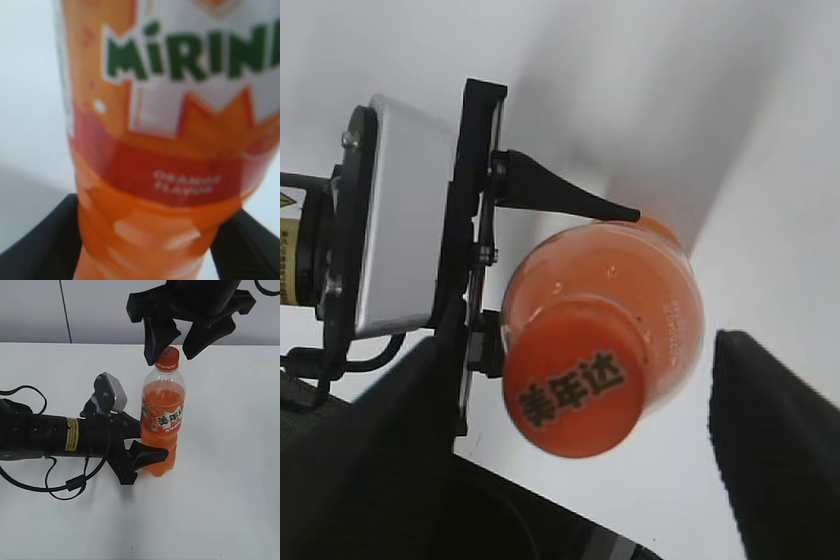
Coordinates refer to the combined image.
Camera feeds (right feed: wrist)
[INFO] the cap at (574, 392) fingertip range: 0.009 m
